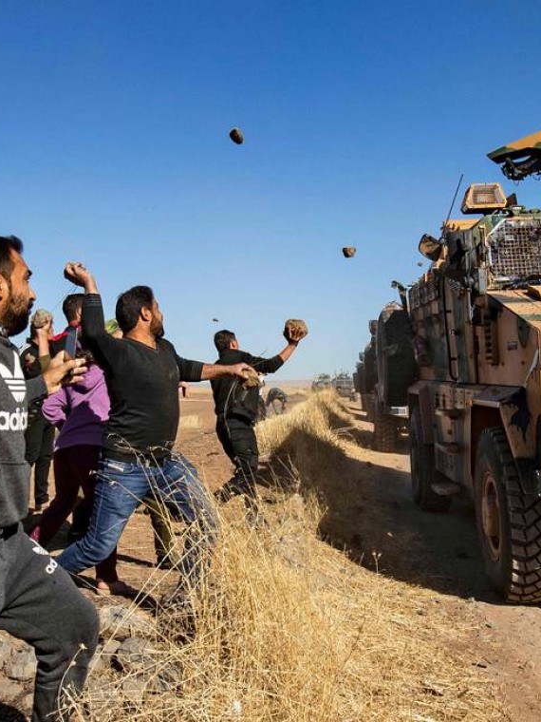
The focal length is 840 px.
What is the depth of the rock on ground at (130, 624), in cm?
395.7
